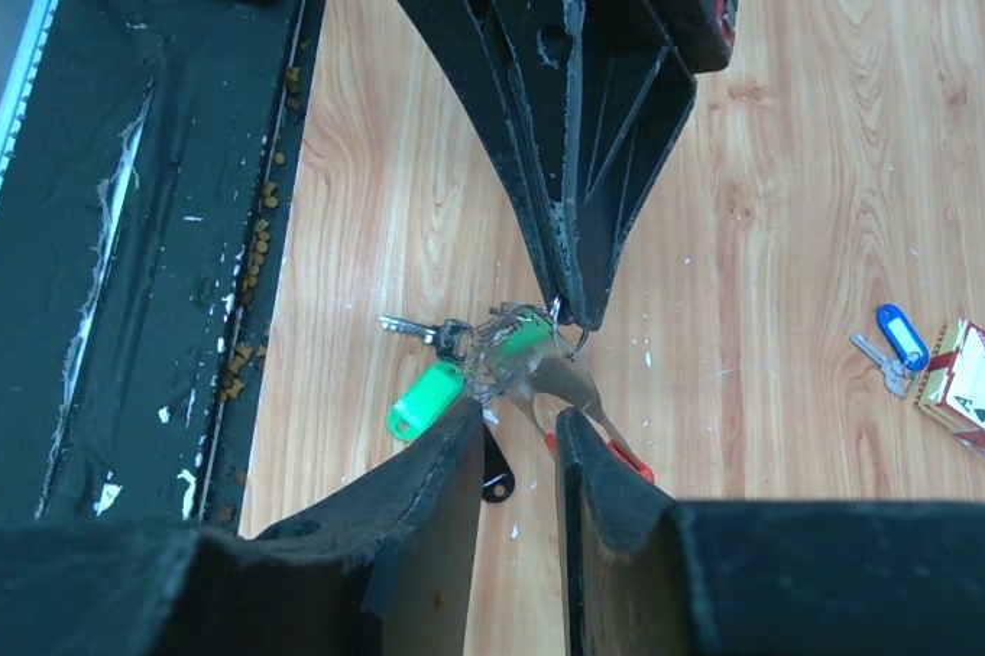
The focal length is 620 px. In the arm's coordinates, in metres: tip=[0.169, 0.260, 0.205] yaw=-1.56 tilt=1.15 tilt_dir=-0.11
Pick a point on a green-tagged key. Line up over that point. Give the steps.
Green-tagged key: pixel (431, 396)
Where the gripper would land: (440, 466)
Offset right in the picture ≈ -0.007 m
Offset up in the picture ≈ 0.036 m
Picture right, in the arm's axes = (cos(yaw), sin(yaw)) = (cos(-1.56), sin(-1.56)) = (0.011, -1.000)
Picture up, in the arm's axes = (-sin(yaw), cos(yaw)) = (1.000, 0.011)
Move = offset right * picture right + offset up * picture up = -0.007 * (0.011, -1.000) + 0.036 * (1.000, 0.011) = (0.036, 0.007) m
Target = tip + move = (0.169, 0.260) + (0.036, 0.007) = (0.205, 0.267) m
Length of the move = sqrt(0.036^2 + 0.007^2) = 0.037 m
Lined up already (within 0.02 m)? 0.037 >= 0.02, so no
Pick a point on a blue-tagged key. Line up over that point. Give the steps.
Blue-tagged key: pixel (898, 331)
Where the gripper would land: (440, 466)
Offset right in the picture ≈ 0.295 m
Offset up in the picture ≈ 0.090 m
Picture right, in the arm's axes = (cos(yaw), sin(yaw)) = (cos(-1.56), sin(-1.56)) = (0.011, -1.000)
Picture up, in the arm's axes = (-sin(yaw), cos(yaw)) = (1.000, 0.011)
Move = offset right * picture right + offset up * picture up = 0.295 * (0.011, -1.000) + 0.090 * (1.000, 0.011) = (0.093, -0.294) m
Target = tip + move = (0.169, 0.260) + (0.093, -0.294) = (0.262, -0.034) m
Length of the move = sqrt(0.093^2 + (-0.294)^2) = 0.308 m
Lined up already (within 0.02 m)? 0.308 >= 0.02, so no
